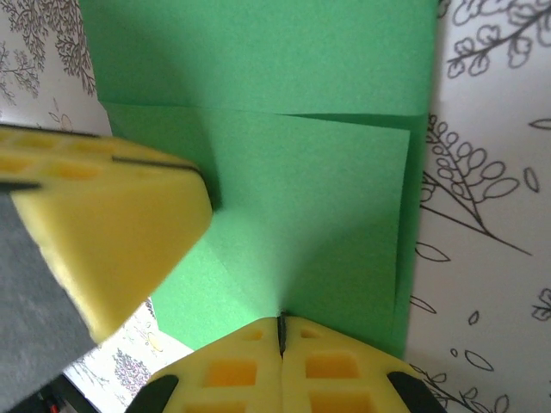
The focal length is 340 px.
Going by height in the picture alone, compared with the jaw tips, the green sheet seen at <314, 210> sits higher.
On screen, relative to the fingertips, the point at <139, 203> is higher.
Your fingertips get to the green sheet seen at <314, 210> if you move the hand 7 millimetres right, 40 millimetres up and 5 millimetres back.
